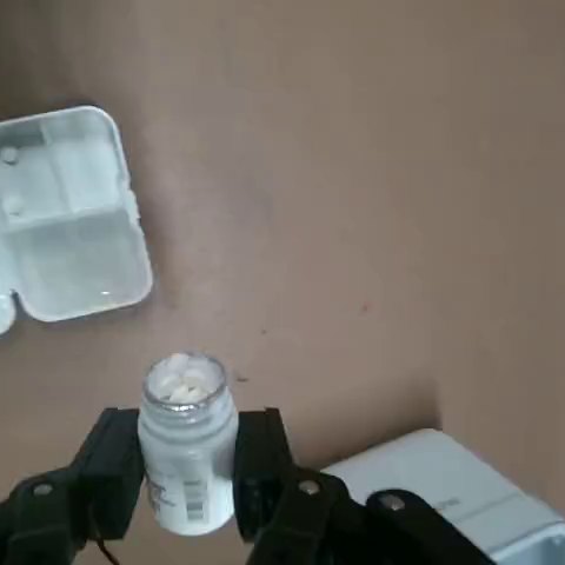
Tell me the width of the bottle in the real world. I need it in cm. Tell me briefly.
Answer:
My estimate is 2.5 cm.
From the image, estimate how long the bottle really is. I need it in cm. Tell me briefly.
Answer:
around 5.3 cm
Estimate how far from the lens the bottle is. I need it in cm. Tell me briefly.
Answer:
It's about 11.4 cm away.
